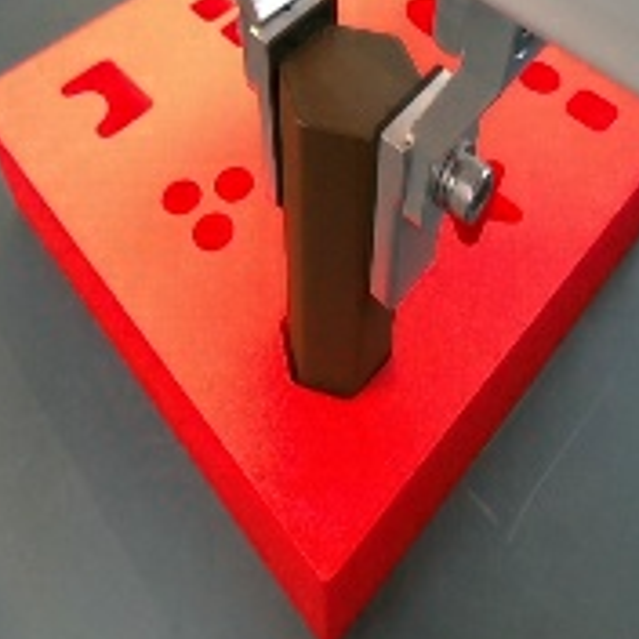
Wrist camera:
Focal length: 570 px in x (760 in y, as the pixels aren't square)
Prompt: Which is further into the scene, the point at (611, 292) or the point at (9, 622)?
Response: The point at (611, 292)

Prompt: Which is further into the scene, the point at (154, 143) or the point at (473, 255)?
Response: The point at (154, 143)

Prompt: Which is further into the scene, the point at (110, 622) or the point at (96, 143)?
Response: The point at (96, 143)

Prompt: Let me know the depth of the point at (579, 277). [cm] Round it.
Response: ~20 cm

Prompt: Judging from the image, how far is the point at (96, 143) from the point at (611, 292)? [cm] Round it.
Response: ~23 cm

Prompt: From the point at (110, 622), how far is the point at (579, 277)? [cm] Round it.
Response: ~19 cm

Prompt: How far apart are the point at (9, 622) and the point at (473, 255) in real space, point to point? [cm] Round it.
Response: ~18 cm

